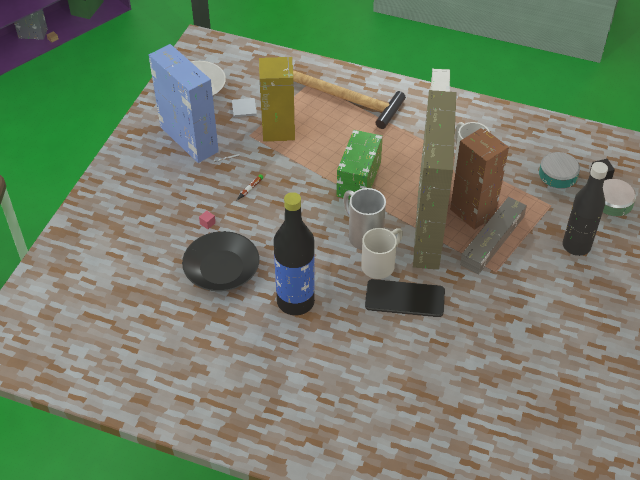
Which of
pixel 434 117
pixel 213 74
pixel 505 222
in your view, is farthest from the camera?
pixel 213 74

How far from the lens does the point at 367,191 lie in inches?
82.91

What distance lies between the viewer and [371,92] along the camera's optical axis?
2.455 meters

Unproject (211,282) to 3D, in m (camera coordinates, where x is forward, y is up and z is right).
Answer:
(2.083, -0.086, -0.219)

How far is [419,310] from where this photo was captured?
203.3 cm

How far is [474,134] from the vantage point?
6.778 feet

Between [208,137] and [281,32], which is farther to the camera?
[281,32]

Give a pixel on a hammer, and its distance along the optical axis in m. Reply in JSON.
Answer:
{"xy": [355, 97], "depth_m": 2.410}

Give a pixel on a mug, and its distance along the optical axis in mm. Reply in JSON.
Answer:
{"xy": [364, 213], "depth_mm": 2058}

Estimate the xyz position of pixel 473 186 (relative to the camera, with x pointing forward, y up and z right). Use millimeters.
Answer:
(2097, 109, 312)

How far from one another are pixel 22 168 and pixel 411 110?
5.421 feet

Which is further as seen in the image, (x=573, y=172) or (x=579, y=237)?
(x=573, y=172)

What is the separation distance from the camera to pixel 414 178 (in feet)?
7.456

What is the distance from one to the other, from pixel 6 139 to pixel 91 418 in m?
1.970

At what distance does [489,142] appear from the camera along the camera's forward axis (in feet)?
6.730

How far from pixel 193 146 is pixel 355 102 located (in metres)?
0.406

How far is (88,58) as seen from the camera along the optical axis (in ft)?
12.751

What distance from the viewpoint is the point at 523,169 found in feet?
7.517

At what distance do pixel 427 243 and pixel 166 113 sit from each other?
2.223 feet
